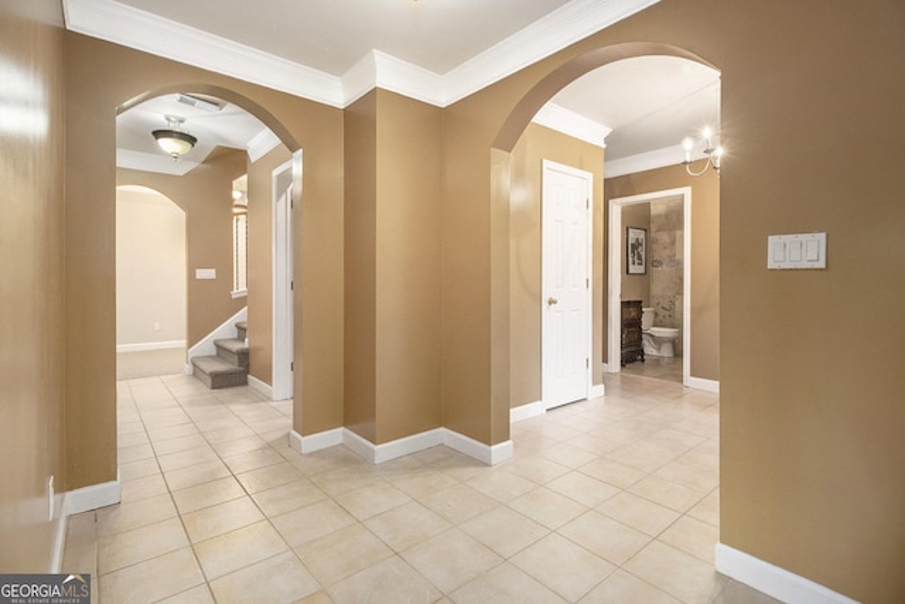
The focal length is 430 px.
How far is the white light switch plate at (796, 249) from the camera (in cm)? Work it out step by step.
Edge pixels: (767, 250), (826, 250)
Real size ≈ 21.6 cm
Size in pixels = 826 − 767 = 59 px
Distance = focal length × real size / size in pixels = 430 × 21.6 / 59 = 157.4 cm
